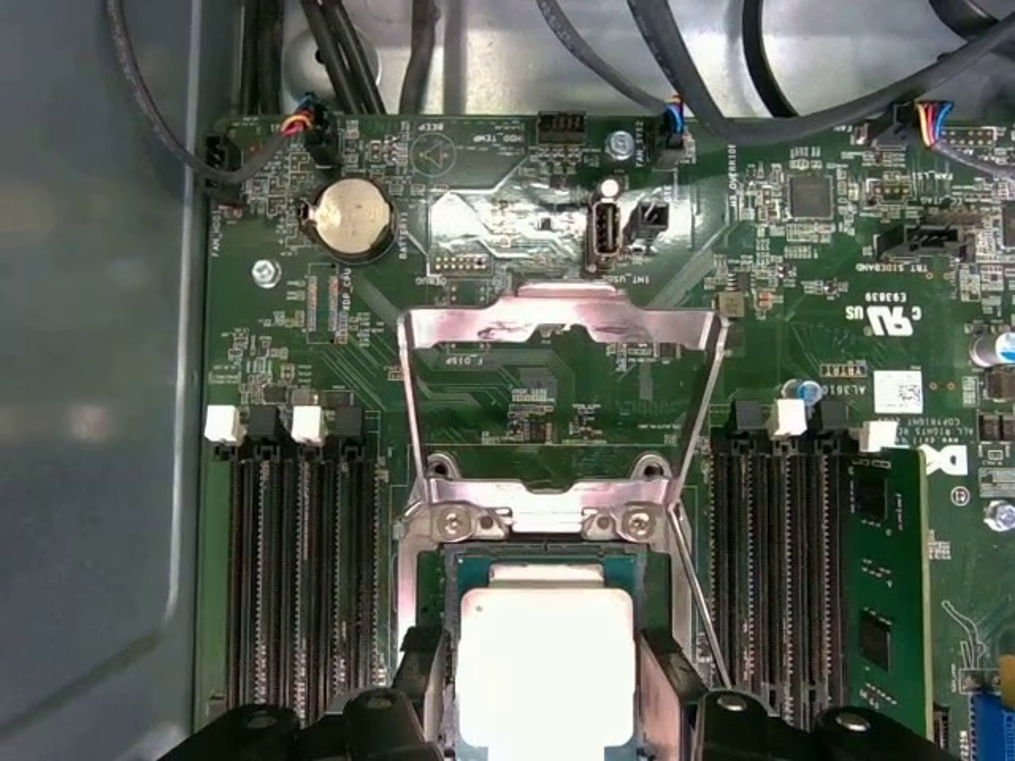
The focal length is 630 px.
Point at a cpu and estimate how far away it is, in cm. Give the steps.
Position in the image: (538, 658)
Edges: (454, 661), (635, 661)
Size in the image = 635 - 454 = 181 px
True size ≈ 4.3 cm
Depth = focal length * true size / size in the image = 630 * 4.3 / 181 = 15.0 cm
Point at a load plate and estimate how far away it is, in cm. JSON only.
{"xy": [549, 506], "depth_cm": 15.8}
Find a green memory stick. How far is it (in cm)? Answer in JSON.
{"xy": [890, 587], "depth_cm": 14.1}
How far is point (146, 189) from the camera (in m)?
0.143
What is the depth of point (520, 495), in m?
0.159
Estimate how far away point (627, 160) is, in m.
0.170
